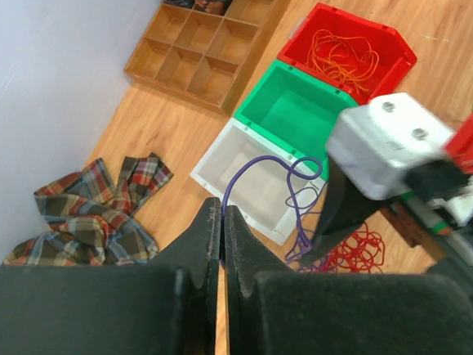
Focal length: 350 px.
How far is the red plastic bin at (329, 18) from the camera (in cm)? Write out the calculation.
Real size ≈ 18.2 cm
Opposite edges: (301, 24), (400, 79)
Size in the image = sqrt((400 - 301)^2 + (79 - 24)^2) = 113 px
Distance = focal length * real size / size in the image = 350 * 18.2 / 113 = 56.4 cm
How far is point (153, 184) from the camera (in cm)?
69.3
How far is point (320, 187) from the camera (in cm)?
54.0
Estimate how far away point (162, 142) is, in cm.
72.4
